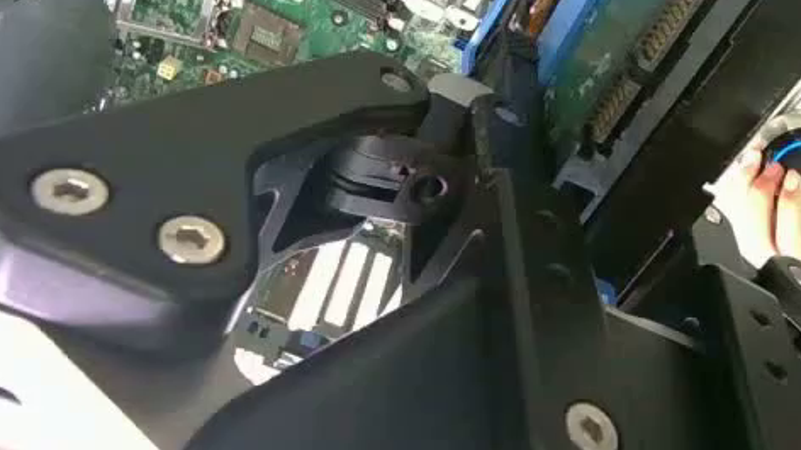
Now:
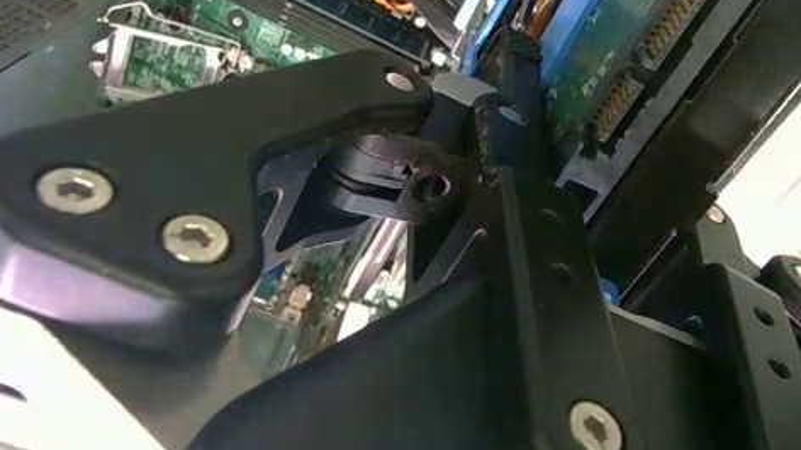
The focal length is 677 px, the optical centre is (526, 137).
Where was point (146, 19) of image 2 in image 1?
out of view
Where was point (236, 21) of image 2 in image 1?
out of view
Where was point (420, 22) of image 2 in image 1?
out of view
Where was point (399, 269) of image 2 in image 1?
hidden
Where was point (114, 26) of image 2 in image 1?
out of view
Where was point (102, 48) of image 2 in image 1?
out of view
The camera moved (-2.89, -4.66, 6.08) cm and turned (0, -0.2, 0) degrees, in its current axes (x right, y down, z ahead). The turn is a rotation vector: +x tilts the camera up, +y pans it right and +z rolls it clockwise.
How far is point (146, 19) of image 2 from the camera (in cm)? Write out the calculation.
Match in image 1: out of view, so can't triangulate
Estimated depth ~ 35.8 cm
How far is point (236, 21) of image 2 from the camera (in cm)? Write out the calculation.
Match in image 1: out of view, so can't triangulate
Estimated depth ~ 37.0 cm
